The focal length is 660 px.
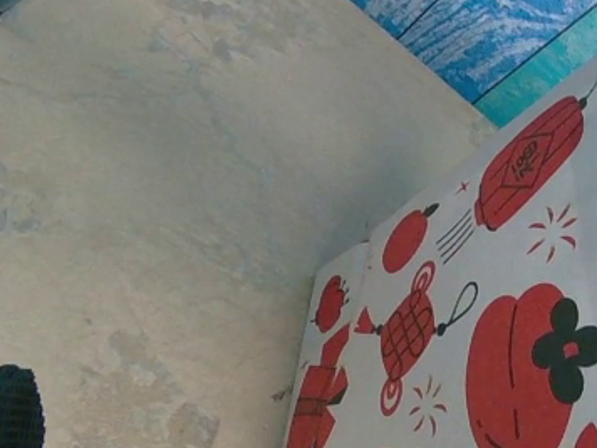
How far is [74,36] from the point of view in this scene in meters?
0.40

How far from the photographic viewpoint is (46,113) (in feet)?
1.20

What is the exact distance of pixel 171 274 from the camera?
0.37m

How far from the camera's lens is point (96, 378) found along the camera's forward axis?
32.4cm

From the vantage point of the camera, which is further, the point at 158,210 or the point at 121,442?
the point at 158,210

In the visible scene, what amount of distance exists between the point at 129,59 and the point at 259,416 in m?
0.23

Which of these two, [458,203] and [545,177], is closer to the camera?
[545,177]

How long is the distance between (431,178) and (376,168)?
0.06 metres

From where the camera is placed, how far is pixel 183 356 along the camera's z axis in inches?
13.82

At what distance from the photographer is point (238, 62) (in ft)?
1.50

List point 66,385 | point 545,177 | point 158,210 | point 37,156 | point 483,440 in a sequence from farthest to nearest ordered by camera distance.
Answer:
1. point 158,210
2. point 37,156
3. point 66,385
4. point 545,177
5. point 483,440

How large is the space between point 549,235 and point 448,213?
0.07 m

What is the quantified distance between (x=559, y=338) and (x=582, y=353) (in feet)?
0.03

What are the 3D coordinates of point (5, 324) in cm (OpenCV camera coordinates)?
(-13.5, 4.6, 31.3)

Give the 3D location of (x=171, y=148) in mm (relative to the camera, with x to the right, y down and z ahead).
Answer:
(-77, -46, 401)

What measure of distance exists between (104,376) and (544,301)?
0.21 m

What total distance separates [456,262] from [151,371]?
0.551 feet

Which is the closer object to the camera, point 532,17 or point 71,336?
point 71,336

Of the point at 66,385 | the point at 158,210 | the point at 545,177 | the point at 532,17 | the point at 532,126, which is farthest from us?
the point at 532,17

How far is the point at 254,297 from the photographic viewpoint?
388 mm

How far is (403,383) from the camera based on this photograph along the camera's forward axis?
0.26 metres

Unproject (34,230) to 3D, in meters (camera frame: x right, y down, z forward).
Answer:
(-0.132, 0.003, 0.337)

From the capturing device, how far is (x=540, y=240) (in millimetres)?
221
